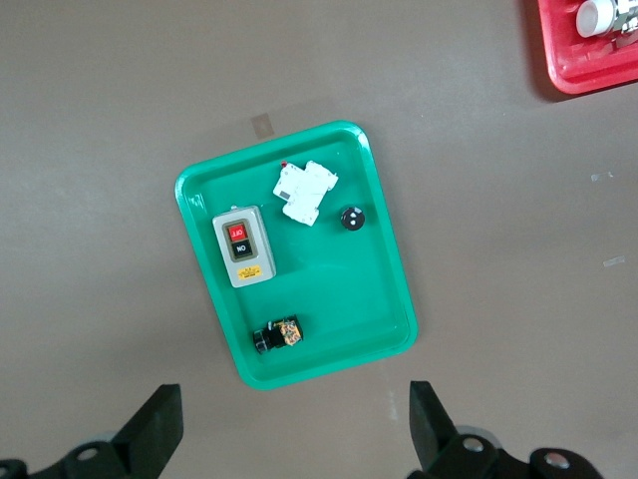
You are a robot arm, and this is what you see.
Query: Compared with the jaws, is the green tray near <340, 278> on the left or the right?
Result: right
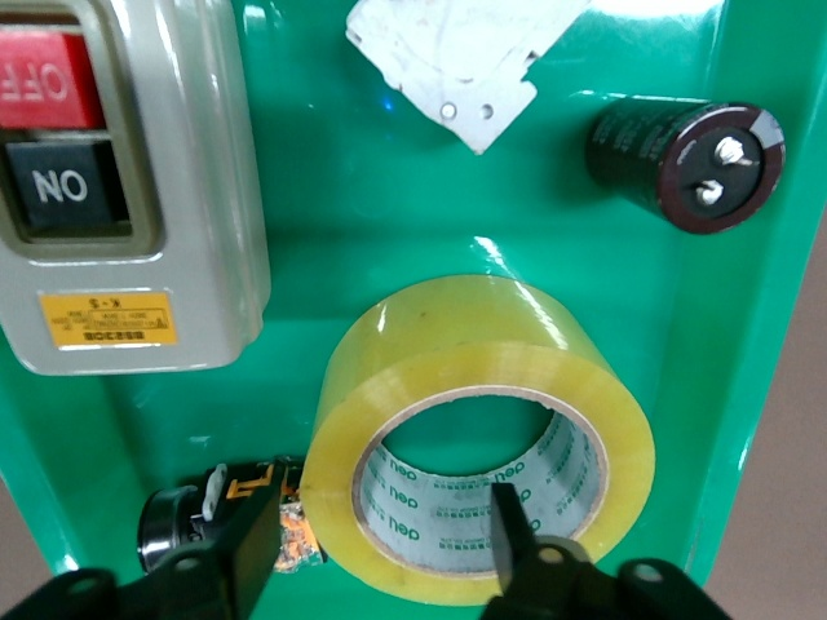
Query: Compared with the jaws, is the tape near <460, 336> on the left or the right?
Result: right
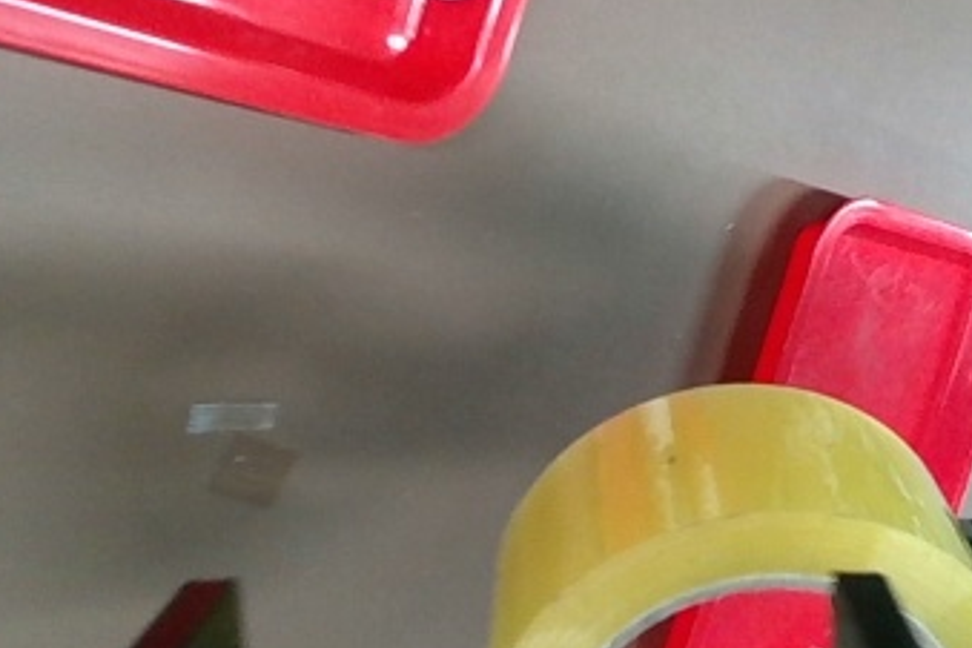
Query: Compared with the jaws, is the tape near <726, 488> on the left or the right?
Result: right
